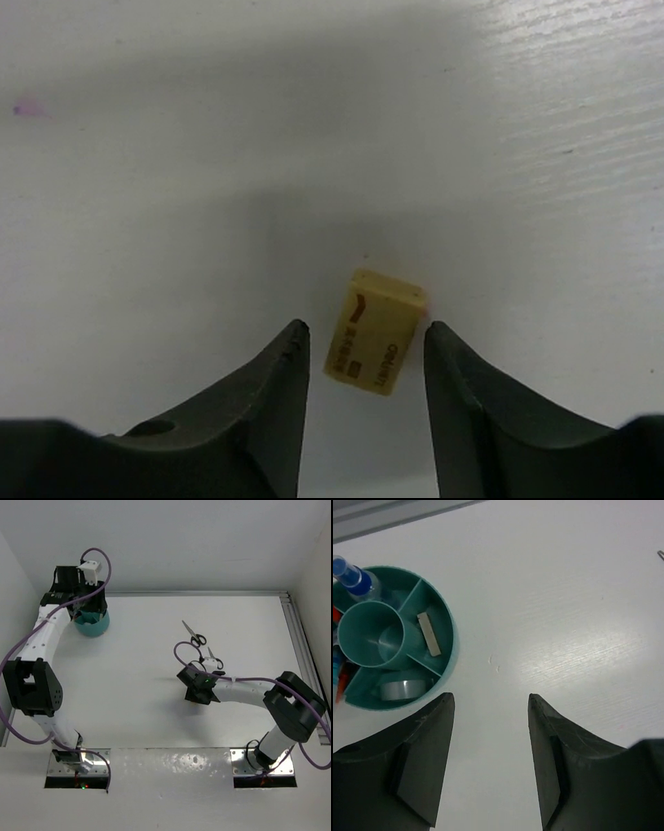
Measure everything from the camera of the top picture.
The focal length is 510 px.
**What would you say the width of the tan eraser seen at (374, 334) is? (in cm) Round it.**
It measures about 2 centimetres.

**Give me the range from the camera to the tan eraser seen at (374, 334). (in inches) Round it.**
6 inches, roughly.

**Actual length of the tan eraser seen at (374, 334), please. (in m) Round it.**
Somewhere around 0.03 metres.

